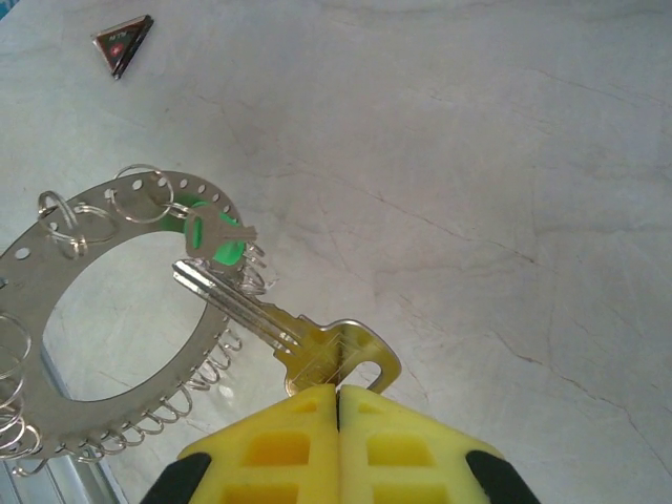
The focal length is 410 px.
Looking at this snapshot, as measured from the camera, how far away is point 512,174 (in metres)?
0.246

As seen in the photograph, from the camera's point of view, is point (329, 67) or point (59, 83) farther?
point (59, 83)

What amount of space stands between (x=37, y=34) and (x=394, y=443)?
1.918ft

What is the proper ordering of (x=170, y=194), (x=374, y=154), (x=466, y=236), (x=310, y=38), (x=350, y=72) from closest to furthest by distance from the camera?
(x=170, y=194)
(x=466, y=236)
(x=374, y=154)
(x=350, y=72)
(x=310, y=38)

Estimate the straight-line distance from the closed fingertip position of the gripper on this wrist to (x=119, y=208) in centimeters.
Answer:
11.1

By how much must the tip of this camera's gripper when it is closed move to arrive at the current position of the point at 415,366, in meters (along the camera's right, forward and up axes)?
(0.046, 0.138, -0.029)

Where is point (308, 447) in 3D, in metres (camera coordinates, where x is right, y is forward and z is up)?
(-0.004, 0.069, -0.033)

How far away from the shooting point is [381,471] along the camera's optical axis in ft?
0.196

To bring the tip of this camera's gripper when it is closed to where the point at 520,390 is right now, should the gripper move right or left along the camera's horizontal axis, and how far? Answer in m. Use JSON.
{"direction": "right", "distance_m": 0.096}

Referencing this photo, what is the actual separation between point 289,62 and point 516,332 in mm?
259

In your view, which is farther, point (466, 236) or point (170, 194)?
point (466, 236)

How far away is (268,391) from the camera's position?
25.3cm

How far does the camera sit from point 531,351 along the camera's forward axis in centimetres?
21.5

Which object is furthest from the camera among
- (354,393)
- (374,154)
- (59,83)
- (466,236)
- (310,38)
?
(59,83)

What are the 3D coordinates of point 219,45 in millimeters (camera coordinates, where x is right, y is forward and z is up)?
(-97, 359, 182)

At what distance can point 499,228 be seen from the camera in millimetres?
239

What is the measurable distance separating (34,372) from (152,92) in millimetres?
296

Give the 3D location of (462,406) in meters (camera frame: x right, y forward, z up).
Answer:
(0.070, 0.218, -0.081)

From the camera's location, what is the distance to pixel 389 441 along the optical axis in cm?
7.2

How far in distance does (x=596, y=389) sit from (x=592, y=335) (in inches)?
1.03

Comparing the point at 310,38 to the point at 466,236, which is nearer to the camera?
the point at 466,236

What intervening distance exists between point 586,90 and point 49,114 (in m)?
0.464

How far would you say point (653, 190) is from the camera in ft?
0.721

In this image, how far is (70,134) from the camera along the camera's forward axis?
386 mm

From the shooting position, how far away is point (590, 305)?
21.3cm

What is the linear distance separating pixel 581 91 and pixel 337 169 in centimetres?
15.7

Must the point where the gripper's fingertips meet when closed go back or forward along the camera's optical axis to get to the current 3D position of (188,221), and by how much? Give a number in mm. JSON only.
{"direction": "forward", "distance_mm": 79}
